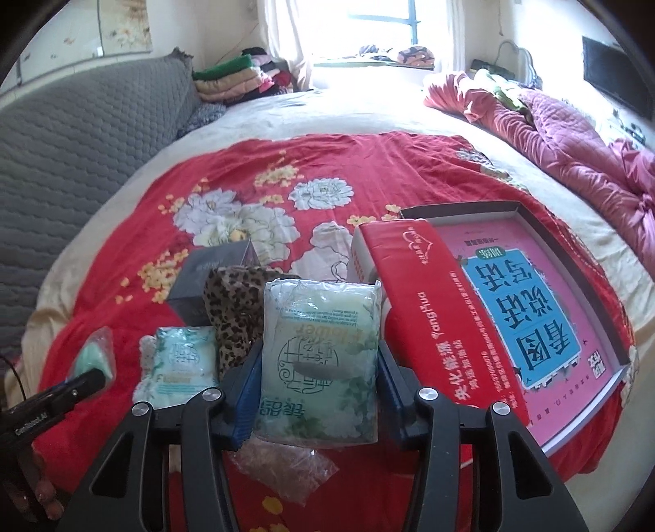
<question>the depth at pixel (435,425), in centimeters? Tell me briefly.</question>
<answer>In camera coordinates, pixel (435,425) has a depth of 6.0cm.</answer>
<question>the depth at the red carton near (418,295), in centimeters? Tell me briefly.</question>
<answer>In camera coordinates, the red carton near (418,295) has a depth of 14.6cm.</answer>
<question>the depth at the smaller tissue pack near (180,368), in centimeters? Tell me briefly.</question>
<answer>In camera coordinates, the smaller tissue pack near (180,368) has a depth of 14.4cm.</answer>
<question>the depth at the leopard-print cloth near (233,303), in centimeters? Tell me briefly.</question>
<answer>In camera coordinates, the leopard-print cloth near (233,303) has a depth of 18.0cm.</answer>
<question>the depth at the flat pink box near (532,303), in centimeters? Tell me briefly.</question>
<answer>In camera coordinates, the flat pink box near (532,303) has a depth of 21.4cm.</answer>
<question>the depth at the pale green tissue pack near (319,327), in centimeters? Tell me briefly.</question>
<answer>In camera coordinates, the pale green tissue pack near (319,327) has a depth of 10.4cm.</answer>
